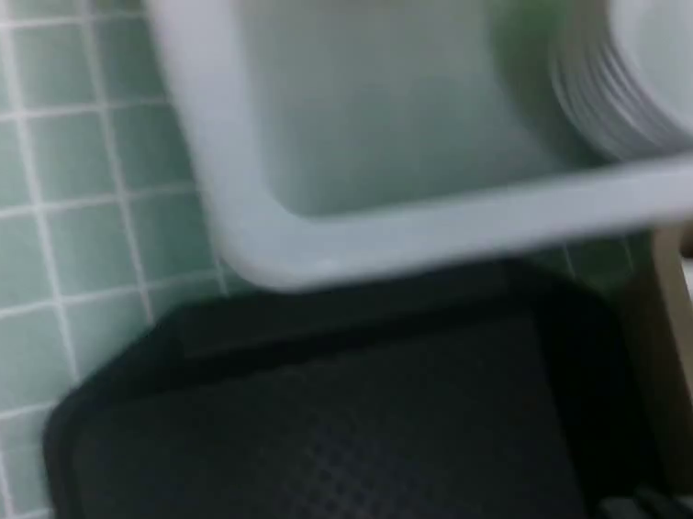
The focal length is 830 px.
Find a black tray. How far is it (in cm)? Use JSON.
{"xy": [337, 459], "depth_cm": 42.1}
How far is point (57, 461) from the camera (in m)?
0.377
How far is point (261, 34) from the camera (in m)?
0.453
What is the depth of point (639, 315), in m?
0.440
